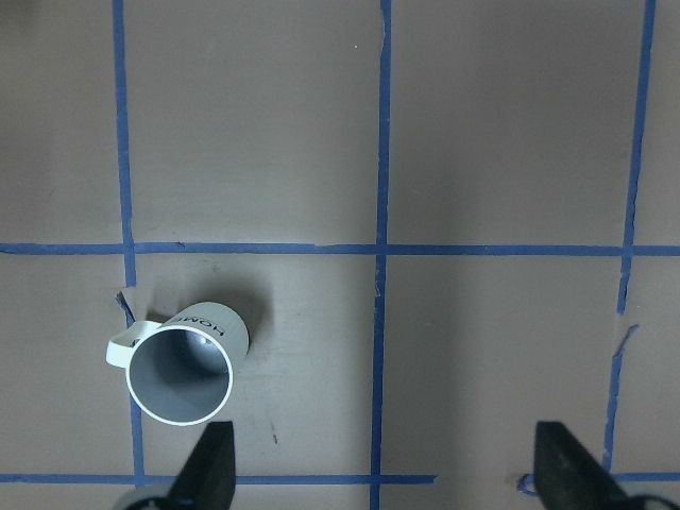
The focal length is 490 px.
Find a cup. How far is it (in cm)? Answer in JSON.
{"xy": [181, 363], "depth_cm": 47.7}
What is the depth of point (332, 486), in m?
0.51
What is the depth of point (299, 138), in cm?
45.9
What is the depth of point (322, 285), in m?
0.48
